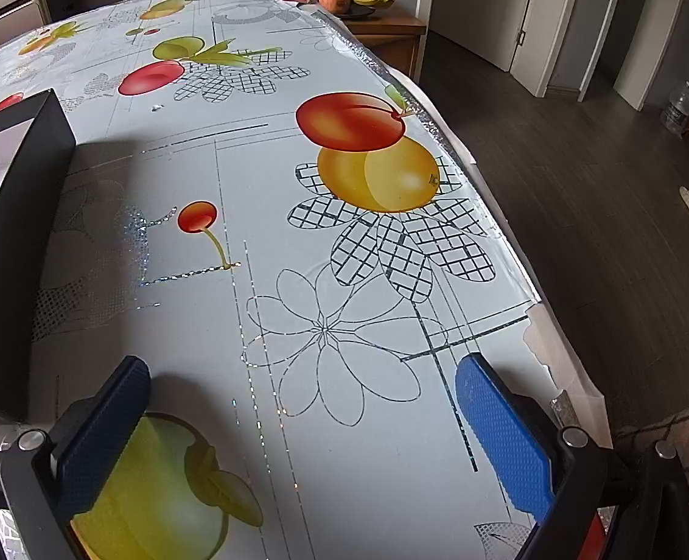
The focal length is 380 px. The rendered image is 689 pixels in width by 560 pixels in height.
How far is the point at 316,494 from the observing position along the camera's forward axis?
9.7 centimetres

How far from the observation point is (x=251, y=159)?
0.167 meters

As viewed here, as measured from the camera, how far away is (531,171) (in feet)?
4.378

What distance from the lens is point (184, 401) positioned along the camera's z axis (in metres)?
0.107

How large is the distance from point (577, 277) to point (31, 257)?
4.313 ft

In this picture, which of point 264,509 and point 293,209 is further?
point 293,209

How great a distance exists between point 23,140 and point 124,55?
190 mm

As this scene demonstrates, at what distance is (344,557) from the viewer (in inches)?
3.41

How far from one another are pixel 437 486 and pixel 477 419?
25 millimetres

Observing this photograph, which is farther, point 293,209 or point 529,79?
point 529,79

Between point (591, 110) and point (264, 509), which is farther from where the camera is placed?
point (591, 110)

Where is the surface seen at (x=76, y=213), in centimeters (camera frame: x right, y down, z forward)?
(-12.7, -3.1, 14.4)

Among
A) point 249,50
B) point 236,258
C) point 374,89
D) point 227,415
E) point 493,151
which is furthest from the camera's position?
point 493,151

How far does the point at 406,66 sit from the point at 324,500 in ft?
4.299

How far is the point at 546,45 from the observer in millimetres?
1546

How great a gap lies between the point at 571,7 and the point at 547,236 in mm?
1338

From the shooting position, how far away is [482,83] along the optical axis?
5.659 ft

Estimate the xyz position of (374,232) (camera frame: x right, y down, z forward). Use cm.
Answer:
(1.2, -1.9, 14.9)

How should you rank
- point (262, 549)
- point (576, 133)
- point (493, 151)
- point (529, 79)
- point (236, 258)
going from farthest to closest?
point (529, 79), point (576, 133), point (493, 151), point (236, 258), point (262, 549)

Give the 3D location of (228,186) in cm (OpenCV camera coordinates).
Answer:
(-5.1, -4.1, 15.7)

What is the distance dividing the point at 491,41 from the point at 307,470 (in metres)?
2.396

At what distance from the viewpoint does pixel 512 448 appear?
75mm

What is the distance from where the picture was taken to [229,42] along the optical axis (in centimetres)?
25.0
